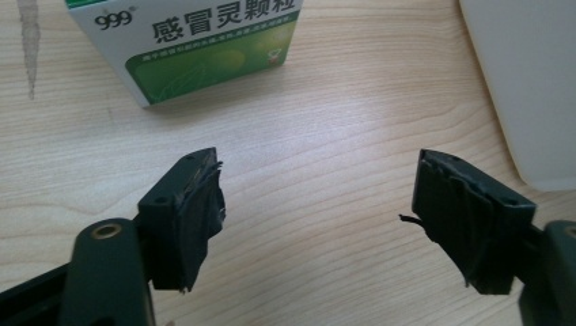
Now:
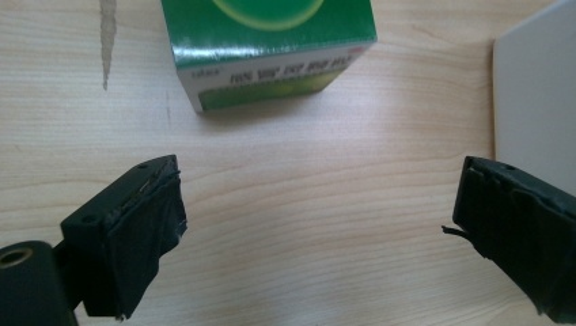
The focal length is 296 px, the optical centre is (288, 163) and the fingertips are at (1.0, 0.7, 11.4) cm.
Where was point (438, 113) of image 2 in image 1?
[417, 69]
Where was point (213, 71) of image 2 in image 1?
[124, 16]
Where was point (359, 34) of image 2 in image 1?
out of view
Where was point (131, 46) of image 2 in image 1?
[59, 50]
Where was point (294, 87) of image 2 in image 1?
[245, 55]
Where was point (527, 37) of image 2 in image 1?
out of view
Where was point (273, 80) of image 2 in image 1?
[213, 37]
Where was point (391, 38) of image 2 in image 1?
[347, 2]
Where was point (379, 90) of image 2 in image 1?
[346, 55]
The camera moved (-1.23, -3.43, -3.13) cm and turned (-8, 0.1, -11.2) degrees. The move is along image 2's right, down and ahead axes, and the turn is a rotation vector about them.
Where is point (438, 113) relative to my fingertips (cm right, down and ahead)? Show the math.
Match in image 1: (417, 69)
Lens distortion: small
With the camera's turn undone = (417, 69) rotated by (8, -0.1, 11.2) degrees = (444, 50)
Disparity in y = 50 - 113 = -63 px
Pixels from centre = 50 - 163 = -113 px
Depth = (focal length · move down - pixels from centre · move ahead) / disparity = (296 · (-3.43) - (-113) · (-3.13)) / (-63) = (-1015.28 - 353.69) / (-63) = -1368.97 / (-63) = 21.7 cm
Right of the camera = (x - centre x) · depth / focal length = (438 - 288) · 21.7 / 296 = 11.0 cm
Down from the camera = (y - centre y) · depth / focal length = (113 - 163) · 21.7 / 296 = -3.7 cm
From the fingertips = (right, down, depth) - fingertips = (11.0, -3.7, 21.7) - (1.0, 0.7, 11.4) = (10.0, -4.4, 10.3) cm
Would the fingertips close on that exact spot? no
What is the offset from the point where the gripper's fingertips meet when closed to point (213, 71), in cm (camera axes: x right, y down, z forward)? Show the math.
Match in image 1: (124, 16)
Lens distortion: small
With the camera's turn undone = (124, 16) rotated by (8, -0.1, 11.2) degrees = (147, -73)
Disparity in y = -73 - 71 = -144 px
Pixels from centre = -73 - 163 = -236 px
Depth = (focal length · move down - pixels from centre · move ahead) / disparity = (296 · (-3.43) - (-236) · (-3.13)) / (-144) = (-1015.28 - 738.68) / (-144) = -1753.96 / (-144) = 12.2 cm
Right of the camera = (x - centre x) · depth / focal length = (213 - 288) · 12.2 / 296 = -3.1 cm
Down from the camera = (y - centre y) · depth / focal length = (71 - 163) · 12.2 / 296 = -3.8 cm
From the fingertips = (right, down, depth) - fingertips = (-3.1, -3.8, 12.2) - (1.0, 0.7, 11.4) = (-4.1, -4.5, 0.8) cm
Would the fingertips close on that exact spot? no
